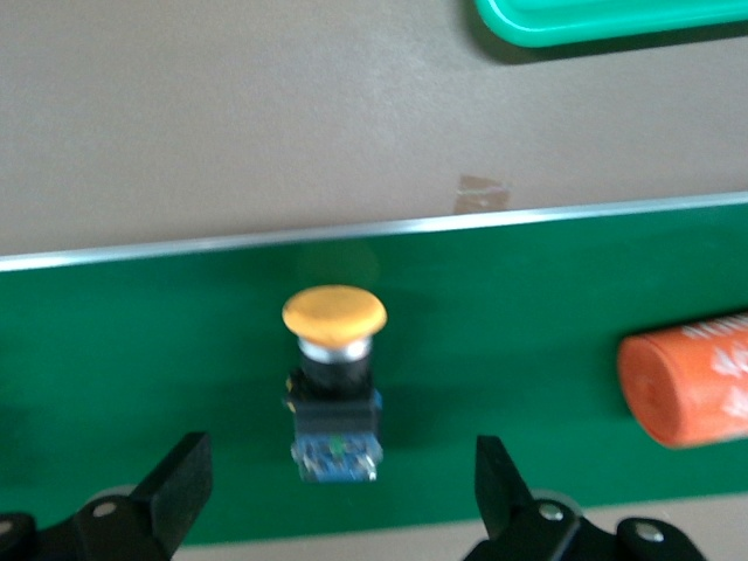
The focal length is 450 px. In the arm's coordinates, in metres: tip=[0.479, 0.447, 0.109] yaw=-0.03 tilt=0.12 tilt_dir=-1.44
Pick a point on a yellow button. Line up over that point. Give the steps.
Yellow button: pixel (333, 316)
Spot straight below the gripper: (348, 429)
Error right in the picture ≈ -0.005 m
Error up in the picture ≈ 0.043 m
Picture right, in the arm's axes = (cos(yaw), sin(yaw)) = (cos(-0.03), sin(-0.03)) = (1.000, -0.030)
Picture up, in the arm's axes = (-sin(yaw), cos(yaw)) = (0.030, 1.000)
Move = error right × picture right + error up × picture up = -0.005 × (1.000, -0.030) + 0.043 × (0.030, 1.000) = (-0.004, 0.043) m
New position = tip + move = (0.479, 0.447) + (-0.004, 0.043) = (0.475, 0.490) m
Distance to move = √((-0.004)² + 0.043²) = 0.043 m
Lined up already (within 0.02 m)? 0.043 ≥ 0.02, so no
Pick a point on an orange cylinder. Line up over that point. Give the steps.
Orange cylinder: pixel (684, 374)
Spot straight below the gripper: (348, 429)
Error right in the picture ≈ 0.130 m
Error up in the picture ≈ 0.020 m
Picture right, in the arm's axes = (cos(yaw), sin(yaw)) = (cos(-0.03), sin(-0.03)) = (1.000, -0.030)
Picture up, in the arm's axes = (-sin(yaw), cos(yaw)) = (0.030, 1.000)
Move = error right × picture right + error up × picture up = 0.130 × (1.000, -0.030) + 0.020 × (0.030, 1.000) = (0.131, 0.016) m
New position = tip + move = (0.479, 0.447) + (0.131, 0.016) = (0.610, 0.463) m
Distance to move = √(0.131² + 0.016²) = 0.132 m
Lined up already (within 0.02 m)? 0.132 ≥ 0.02, so no
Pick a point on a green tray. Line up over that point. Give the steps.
Green tray: pixel (523, 22)
Spot straight below the gripper: (348, 429)
Error right in the picture ≈ 0.083 m
Error up in the picture ≈ 0.166 m
Picture right, in the arm's axes = (cos(yaw), sin(yaw)) = (cos(-0.03), sin(-0.03)) = (1.000, -0.030)
Picture up, in the arm's axes = (-sin(yaw), cos(yaw)) = (0.030, 1.000)
Move = error right × picture right + error up × picture up = 0.083 × (1.000, -0.030) + 0.166 × (0.030, 1.000) = (0.088, 0.164) m
New position = tip + move = (0.479, 0.447) + (0.088, 0.164) = (0.567, 0.611) m
Distance to move = √(0.088² + 0.164²) = 0.186 m
Lined up already (within 0.02 m)? 0.186 ≥ 0.02, so no
